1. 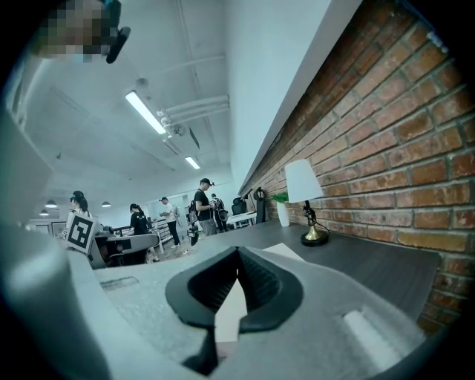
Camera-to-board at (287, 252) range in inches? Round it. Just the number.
14
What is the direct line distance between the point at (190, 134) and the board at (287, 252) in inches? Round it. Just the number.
121
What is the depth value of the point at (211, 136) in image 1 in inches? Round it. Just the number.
130
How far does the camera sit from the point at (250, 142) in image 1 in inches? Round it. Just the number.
46
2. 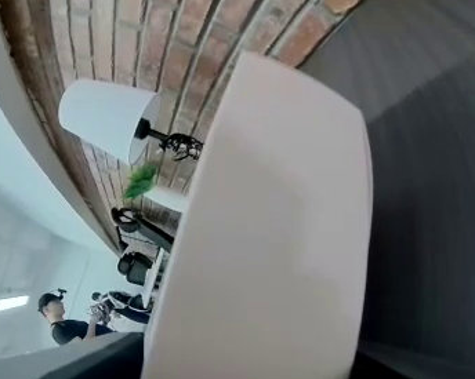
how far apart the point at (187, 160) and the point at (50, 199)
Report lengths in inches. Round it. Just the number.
43
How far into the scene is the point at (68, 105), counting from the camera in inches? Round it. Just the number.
13
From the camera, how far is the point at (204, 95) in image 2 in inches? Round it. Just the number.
19
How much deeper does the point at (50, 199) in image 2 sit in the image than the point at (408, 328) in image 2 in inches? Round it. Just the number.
39
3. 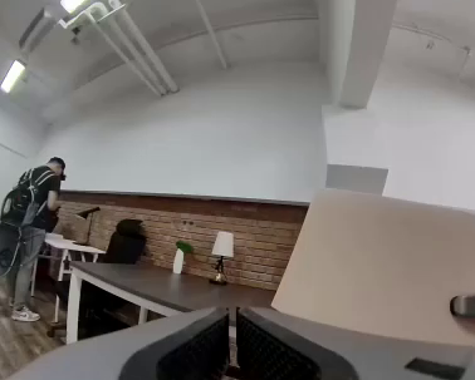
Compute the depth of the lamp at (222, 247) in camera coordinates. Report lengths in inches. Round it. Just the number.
53
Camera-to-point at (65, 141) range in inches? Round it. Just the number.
116
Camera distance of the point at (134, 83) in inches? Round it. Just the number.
101
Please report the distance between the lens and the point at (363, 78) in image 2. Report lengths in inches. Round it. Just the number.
8
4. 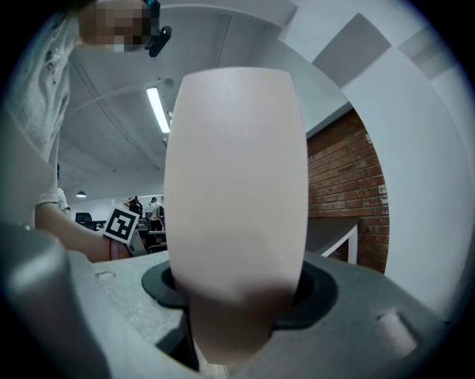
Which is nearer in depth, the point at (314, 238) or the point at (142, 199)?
point at (314, 238)
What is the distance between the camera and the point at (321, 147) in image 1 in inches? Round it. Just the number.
18
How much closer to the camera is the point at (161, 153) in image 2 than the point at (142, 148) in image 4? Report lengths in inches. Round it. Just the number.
95
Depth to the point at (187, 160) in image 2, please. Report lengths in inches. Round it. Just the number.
28
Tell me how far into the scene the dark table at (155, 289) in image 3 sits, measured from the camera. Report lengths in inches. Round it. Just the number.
33
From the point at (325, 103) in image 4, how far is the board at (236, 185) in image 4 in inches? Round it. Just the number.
37
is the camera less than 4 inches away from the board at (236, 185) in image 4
Yes
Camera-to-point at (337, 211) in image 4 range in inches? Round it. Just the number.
26
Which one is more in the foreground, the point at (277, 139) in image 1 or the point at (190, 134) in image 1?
point at (277, 139) in image 1
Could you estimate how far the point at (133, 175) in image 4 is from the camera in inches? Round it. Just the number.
149
